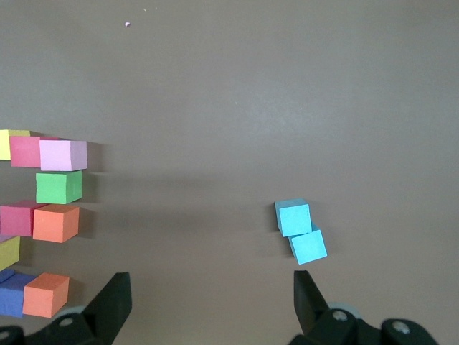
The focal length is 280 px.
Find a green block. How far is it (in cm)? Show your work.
Position in the image: (56, 187)
Edges: (59, 172), (60, 203)
Size in pixels = √((60 − 59)² + (203 − 172)²) = 31 px
True size ≈ 6.3 cm
Distance = focal length × true size / size in pixels = 280 × 6.3 / 31 = 56.9 cm
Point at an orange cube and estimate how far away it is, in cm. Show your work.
Position in the image: (46, 292)
Edges: (43, 316), (47, 273)
Size in pixels = √((47 − 43)² + (316 − 273)²) = 43 px
True size ≈ 8.7 cm
Distance = focal length × true size / size in pixels = 280 × 8.7 / 43 = 56.7 cm
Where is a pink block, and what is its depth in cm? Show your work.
Position in the image: (16, 215)
Edges: (23, 200), (23, 236)
Size in pixels = 236 − 200 = 36 px
True size ≈ 7.5 cm
Distance = focal length × true size / size in pixels = 280 × 7.5 / 36 = 58.3 cm
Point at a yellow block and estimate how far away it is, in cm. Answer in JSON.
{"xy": [5, 133], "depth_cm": 52.7}
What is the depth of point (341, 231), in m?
0.61
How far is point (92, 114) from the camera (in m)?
0.58
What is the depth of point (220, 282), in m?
0.63
